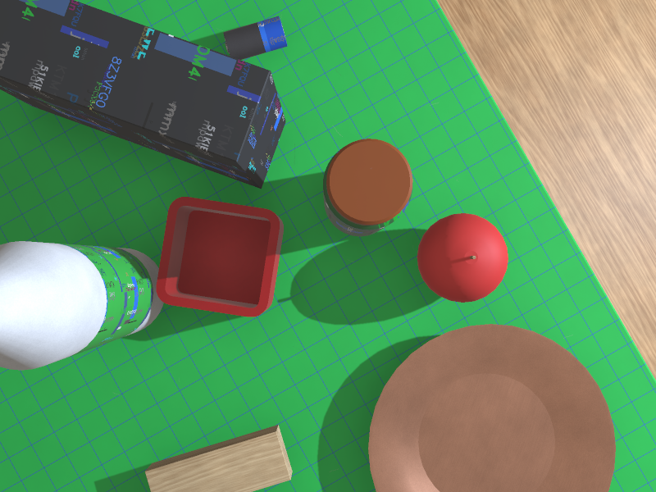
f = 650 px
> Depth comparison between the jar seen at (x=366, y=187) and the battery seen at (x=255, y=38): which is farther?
the battery
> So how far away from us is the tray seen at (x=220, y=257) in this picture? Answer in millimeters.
approximately 564 millimeters
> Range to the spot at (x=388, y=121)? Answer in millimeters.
approximately 570 millimeters
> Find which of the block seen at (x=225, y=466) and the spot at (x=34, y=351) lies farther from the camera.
the block seen at (x=225, y=466)
